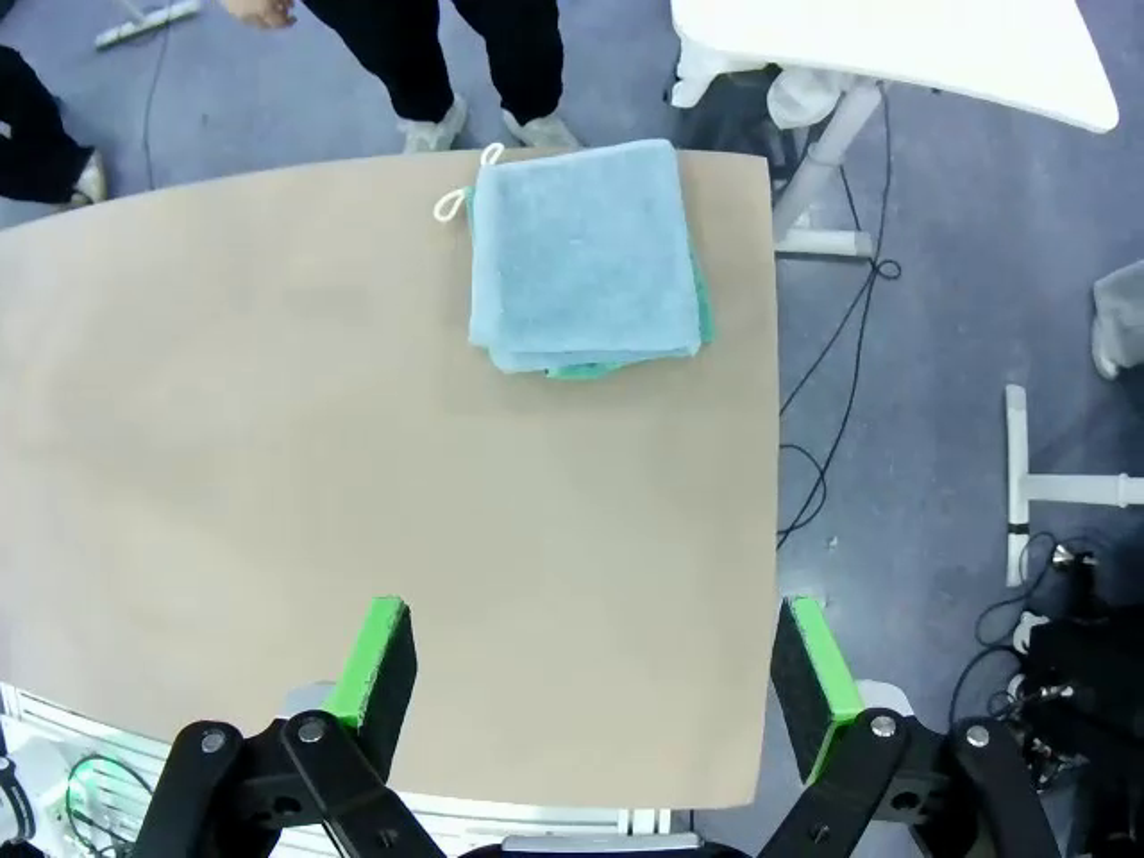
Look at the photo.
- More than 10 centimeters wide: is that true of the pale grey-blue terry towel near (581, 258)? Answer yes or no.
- yes
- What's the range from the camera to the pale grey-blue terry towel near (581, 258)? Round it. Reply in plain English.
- Seen from the camera, the pale grey-blue terry towel near (581, 258) lies at a depth of 52 centimeters.
